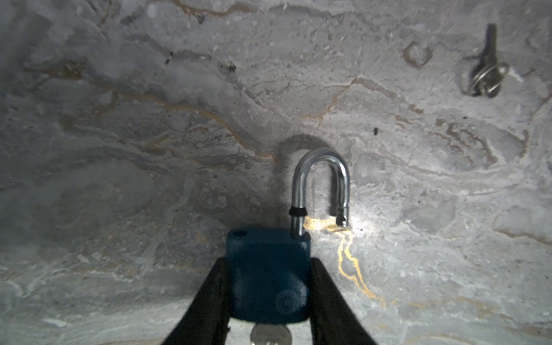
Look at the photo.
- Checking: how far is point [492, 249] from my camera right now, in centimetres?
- That's 11.8 cm.
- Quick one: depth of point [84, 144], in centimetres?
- That's 8.9 cm.
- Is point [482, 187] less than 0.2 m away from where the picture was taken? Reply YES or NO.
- YES
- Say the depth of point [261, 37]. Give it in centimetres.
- Estimated at 8.7 cm.
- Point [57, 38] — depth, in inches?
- 3.1 in or so.
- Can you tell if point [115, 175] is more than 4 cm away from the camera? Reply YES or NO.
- YES
